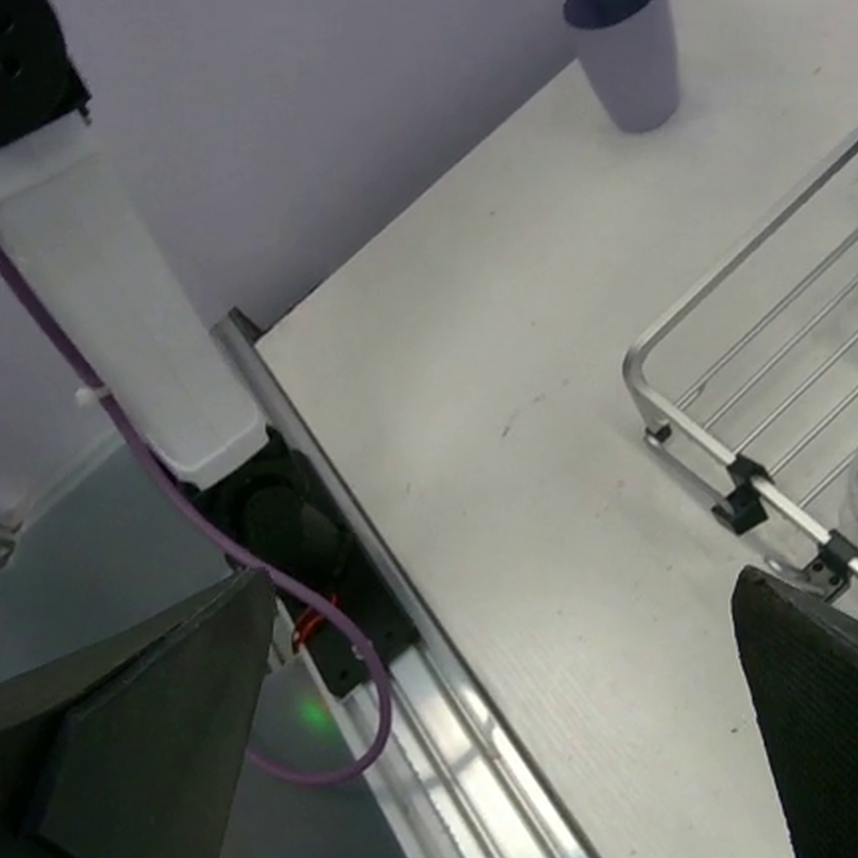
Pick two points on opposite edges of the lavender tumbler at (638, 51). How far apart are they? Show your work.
Physical size ≈ 6.9 cm
Edges: (580, 61), (675, 45)
Apparent size = √((675 - 580)² + (61 - 45)²) = 96 px
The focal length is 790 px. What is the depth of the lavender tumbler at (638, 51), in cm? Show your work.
Distance = focal length · physical size / apparent size = 790 · 6.9 / 96 = 56.8 cm
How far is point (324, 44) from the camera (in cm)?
61.9
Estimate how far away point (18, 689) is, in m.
0.086
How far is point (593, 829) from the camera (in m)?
0.426
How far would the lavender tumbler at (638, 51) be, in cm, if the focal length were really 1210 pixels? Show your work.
Distance = focal length · physical size / apparent size = 1210 · 6.9 / 96 = 87.0 cm
